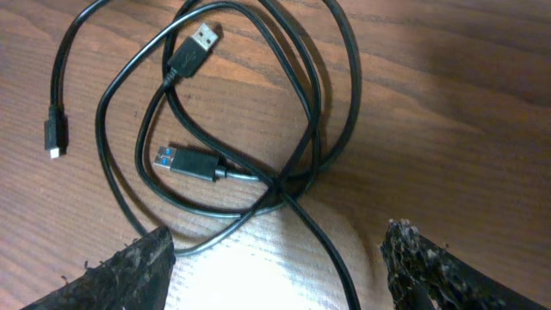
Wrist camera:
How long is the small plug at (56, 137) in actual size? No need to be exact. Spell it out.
four centimetres
